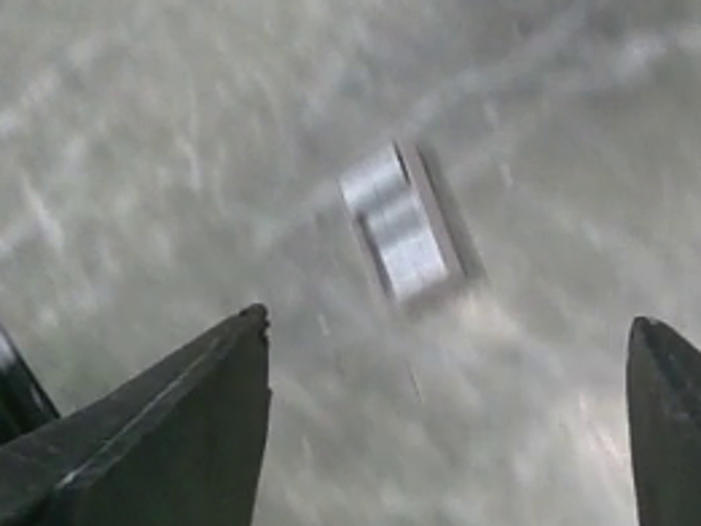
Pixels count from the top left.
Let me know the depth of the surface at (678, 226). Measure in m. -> 0.32 m
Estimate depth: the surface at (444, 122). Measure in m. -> 0.38 m
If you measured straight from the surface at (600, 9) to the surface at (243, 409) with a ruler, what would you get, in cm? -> 25 cm
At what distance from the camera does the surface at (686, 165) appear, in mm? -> 319 mm
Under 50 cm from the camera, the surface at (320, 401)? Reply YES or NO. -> YES
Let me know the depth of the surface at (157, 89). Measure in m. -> 0.47 m
